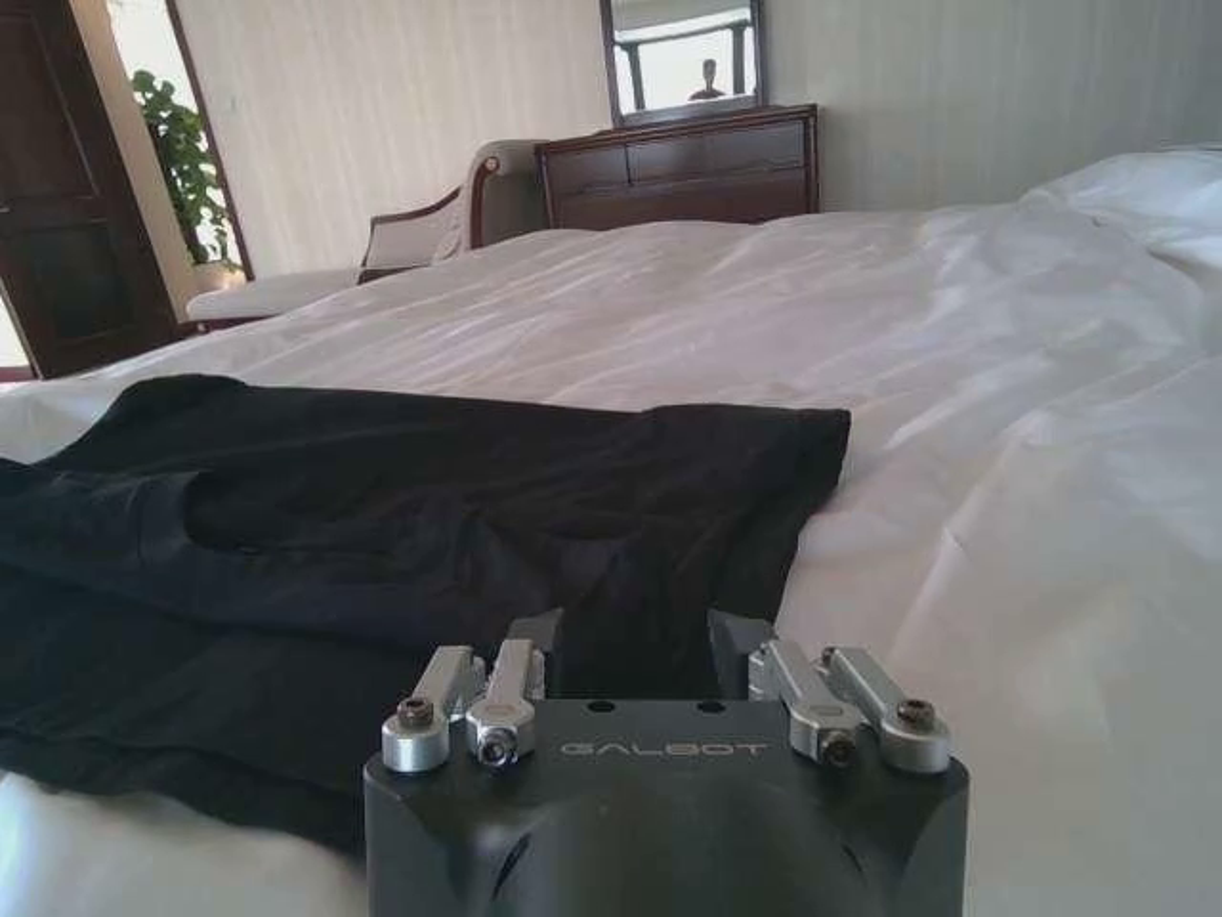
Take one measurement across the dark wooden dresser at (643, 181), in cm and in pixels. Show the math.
Actual span: about 112.2 cm
Endpoints: (547, 196), (815, 156)
Apparent span = sqrt((815 - 547)^2 + (196 - 156)^2) = 271 px
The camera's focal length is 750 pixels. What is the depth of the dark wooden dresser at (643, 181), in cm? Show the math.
Distance from the camera = focal length * actual span / apparent span = 750 * 112.2 / 271 = 310.5 cm
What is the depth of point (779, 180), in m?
2.934
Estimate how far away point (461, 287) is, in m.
1.137
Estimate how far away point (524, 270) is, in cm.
123.8
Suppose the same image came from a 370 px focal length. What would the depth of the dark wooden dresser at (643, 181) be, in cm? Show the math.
Distance from the camera = focal length * actual span / apparent span = 370 * 112.2 / 271 = 153.2 cm
